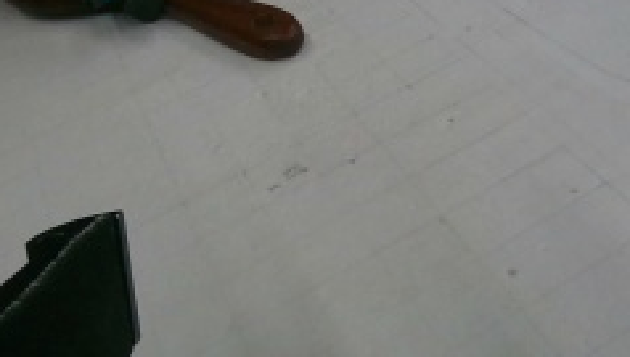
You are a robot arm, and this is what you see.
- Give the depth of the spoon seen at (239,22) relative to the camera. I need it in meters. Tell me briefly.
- That's 0.257 metres.
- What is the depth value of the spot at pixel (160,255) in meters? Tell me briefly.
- 0.196 metres, roughly.
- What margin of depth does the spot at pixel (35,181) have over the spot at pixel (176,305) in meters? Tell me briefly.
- Around 0.056 metres deeper.
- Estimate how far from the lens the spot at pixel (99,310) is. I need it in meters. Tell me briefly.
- About 0.083 metres from the camera.
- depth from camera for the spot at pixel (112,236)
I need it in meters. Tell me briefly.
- It's roughly 0.088 metres from the lens.
